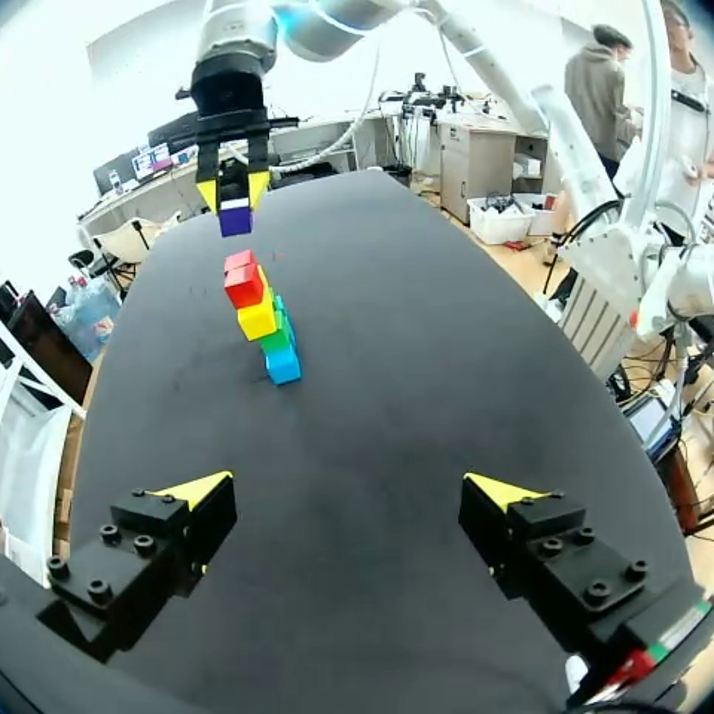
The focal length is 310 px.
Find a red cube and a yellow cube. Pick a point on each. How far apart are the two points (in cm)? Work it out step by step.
Red cube: at (244, 283), depth: about 27.9 cm
Yellow cube: at (258, 319), depth: about 29.7 cm
Offset across the image: about 3.4 cm
Depth offset = 29.7 - 27.9 = 1.8 cm
Total distance = sqrt(offset across the image^2 + depth offset^2) = sqrt(3.4^2 + 1.8^2) = 3.8 cm
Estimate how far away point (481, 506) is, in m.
0.089
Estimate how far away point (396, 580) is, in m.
0.207
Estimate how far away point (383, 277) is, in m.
0.448
